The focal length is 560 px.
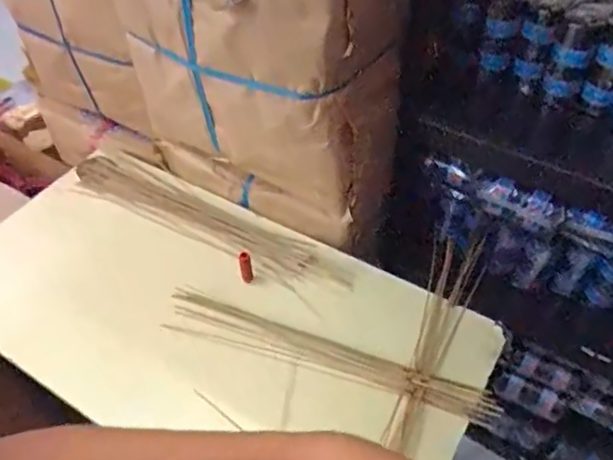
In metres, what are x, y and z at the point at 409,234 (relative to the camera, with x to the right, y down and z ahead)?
(0.180, 0.008, 0.973)

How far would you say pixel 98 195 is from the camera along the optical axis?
1001 mm

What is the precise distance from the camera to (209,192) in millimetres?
975

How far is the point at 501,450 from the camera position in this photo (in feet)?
4.234

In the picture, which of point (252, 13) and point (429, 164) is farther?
point (429, 164)

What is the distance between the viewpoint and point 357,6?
62.4 centimetres

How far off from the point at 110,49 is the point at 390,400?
72.1 cm

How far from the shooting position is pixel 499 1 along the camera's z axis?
0.787 m

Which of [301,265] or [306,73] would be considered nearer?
[306,73]

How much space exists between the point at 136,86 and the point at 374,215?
471mm

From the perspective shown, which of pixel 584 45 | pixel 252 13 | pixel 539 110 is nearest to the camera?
pixel 252 13

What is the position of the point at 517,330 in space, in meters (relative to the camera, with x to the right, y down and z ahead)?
(0.390, 0.185, 1.028)

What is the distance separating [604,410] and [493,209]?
461 mm

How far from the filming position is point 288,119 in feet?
2.348

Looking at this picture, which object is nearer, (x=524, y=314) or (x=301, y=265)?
(x=301, y=265)

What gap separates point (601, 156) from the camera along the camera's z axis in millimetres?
801

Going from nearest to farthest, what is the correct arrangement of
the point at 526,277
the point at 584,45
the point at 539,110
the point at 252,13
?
1. the point at 252,13
2. the point at 584,45
3. the point at 539,110
4. the point at 526,277

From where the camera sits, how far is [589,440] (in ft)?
3.875

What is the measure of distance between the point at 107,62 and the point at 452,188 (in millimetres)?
637

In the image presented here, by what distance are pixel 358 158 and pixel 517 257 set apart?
0.395 meters

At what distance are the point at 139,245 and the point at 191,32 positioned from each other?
1.368 feet

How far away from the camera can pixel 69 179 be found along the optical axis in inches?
39.95

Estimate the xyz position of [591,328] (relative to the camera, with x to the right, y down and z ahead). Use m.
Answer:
(0.495, 0.172, 0.969)
